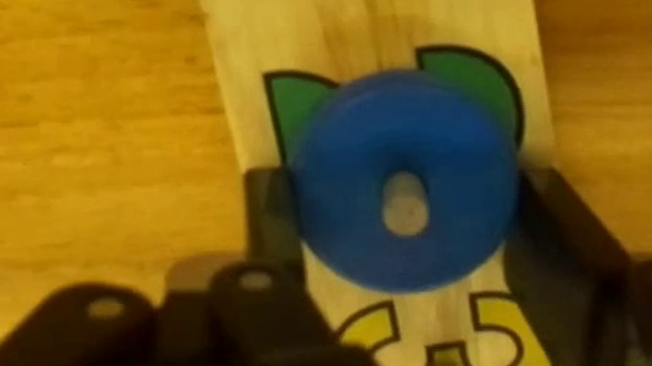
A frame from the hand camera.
Prompt: open gripper how much for the blue disc?
1. 3.6 cm 2. 7.2 cm 3. 2.5 cm 4. 5.1 cm
Response: 1. 3.6 cm

